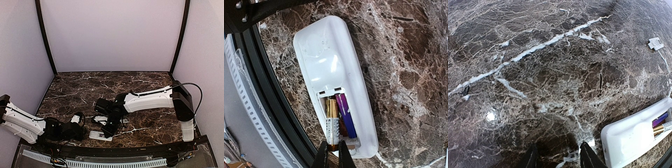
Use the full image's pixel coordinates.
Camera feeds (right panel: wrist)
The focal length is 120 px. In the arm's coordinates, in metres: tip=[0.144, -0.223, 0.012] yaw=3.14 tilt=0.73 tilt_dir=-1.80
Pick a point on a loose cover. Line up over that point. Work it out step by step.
Loose cover: at (656, 42)
Where the gripper would land: (558, 146)
Error right in the picture ~ 0.194 m
Error up in the picture ~ 0.146 m
Picture right, in the arm's axes = (cos(yaw), sin(yaw)) = (cos(3.14), sin(3.14)) = (-1.000, 0.002)
Picture up, in the arm's axes = (-sin(yaw), cos(yaw)) = (-0.002, -1.000)
Move = error right * picture right + error up * picture up = 0.194 * (-1.000, 0.002) + 0.146 * (-0.002, -1.000) = (-0.194, -0.146) m
New position = tip + move = (0.144, -0.223) + (-0.194, -0.146) = (-0.050, -0.369) m
Length of the move = sqrt((-0.194)**2 + (-0.146)**2) = 0.243 m
Already lined up (within 0.02 m)? 0.243 >= 0.02, so no
